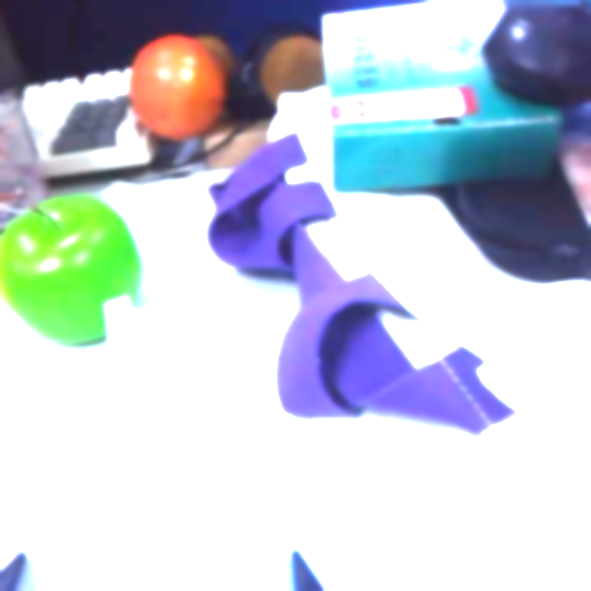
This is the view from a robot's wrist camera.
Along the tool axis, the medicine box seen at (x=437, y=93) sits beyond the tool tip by 29.6cm.
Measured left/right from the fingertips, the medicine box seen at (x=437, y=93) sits 10.9cm right.
